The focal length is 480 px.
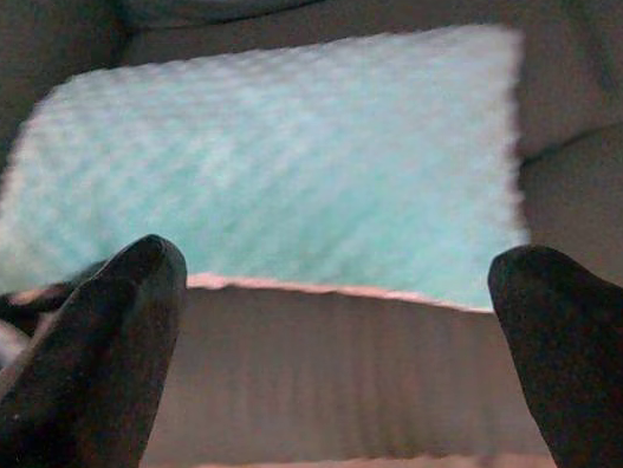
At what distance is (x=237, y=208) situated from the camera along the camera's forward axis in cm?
32.3

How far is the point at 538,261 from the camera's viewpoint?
90 mm

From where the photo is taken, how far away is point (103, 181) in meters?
0.34

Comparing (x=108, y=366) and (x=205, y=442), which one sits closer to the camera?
(x=108, y=366)

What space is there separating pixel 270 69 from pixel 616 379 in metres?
0.33

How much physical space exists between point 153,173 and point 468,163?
0.705ft

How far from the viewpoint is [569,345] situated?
7.5 cm

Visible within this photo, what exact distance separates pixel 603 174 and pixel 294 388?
28.3cm

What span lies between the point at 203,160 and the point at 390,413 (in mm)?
227

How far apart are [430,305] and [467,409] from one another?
0.252ft

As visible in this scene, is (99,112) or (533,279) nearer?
(533,279)

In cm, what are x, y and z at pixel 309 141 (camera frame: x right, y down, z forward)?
(-0.2, -6.2, 31.8)

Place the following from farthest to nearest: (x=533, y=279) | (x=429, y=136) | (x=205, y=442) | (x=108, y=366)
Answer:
(x=205, y=442) → (x=429, y=136) → (x=533, y=279) → (x=108, y=366)

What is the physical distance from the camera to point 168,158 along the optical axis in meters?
0.34

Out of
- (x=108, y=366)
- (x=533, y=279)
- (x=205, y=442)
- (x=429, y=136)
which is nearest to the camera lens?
(x=108, y=366)

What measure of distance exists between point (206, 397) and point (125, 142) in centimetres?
20.7

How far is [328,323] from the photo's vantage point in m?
0.36

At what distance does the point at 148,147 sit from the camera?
1.136ft

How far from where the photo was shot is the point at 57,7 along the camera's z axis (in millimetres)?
488

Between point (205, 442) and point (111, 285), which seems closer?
point (111, 285)

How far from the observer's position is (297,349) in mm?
361

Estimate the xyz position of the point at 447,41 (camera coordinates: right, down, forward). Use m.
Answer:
(0.094, -0.134, 0.331)

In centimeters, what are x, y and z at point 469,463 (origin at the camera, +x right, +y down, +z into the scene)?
(22.5, 32.7, 68.4)
